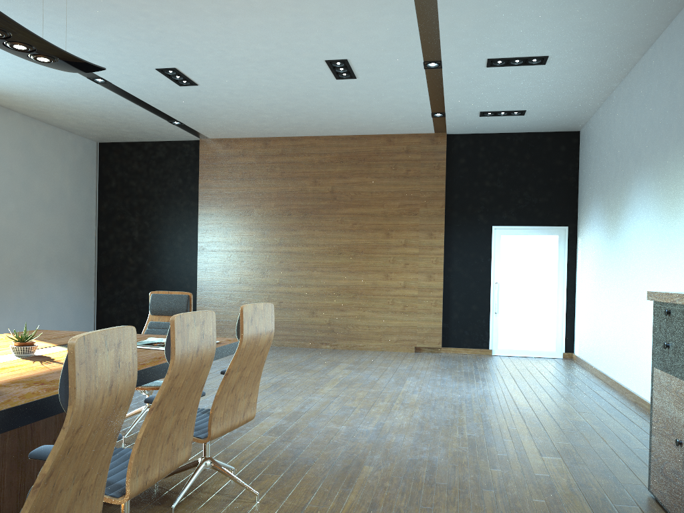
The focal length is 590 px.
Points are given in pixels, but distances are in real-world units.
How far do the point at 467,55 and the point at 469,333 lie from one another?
4907 mm

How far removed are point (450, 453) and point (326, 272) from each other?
6245 millimetres

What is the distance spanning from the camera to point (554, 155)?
9.69 meters

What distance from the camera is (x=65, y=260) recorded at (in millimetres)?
10417

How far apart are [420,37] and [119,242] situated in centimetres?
740

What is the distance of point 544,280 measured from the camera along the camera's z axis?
9.76 metres

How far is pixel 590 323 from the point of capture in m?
8.52

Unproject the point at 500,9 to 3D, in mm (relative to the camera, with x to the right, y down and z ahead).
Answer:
(1426, -2470, 5318)

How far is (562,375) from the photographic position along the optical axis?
8022 millimetres

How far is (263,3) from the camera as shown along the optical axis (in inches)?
209

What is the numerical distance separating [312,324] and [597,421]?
5748mm

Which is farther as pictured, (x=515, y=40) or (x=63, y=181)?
(x=63, y=181)

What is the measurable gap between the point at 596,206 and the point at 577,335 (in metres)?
2.22

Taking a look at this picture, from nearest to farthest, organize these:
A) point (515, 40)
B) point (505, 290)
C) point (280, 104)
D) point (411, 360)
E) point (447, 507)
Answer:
point (447, 507) → point (515, 40) → point (280, 104) → point (411, 360) → point (505, 290)

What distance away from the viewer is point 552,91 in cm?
764

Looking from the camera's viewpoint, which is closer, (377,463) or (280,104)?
(377,463)

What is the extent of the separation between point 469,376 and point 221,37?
503cm

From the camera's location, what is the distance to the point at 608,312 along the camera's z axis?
7.53 meters

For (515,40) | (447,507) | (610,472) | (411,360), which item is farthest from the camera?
(411,360)

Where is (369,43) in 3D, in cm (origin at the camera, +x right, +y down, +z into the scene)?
(28, -251, 616)

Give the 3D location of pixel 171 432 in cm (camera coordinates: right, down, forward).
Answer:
(-74, 64, 256)

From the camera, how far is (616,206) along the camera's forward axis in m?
7.27
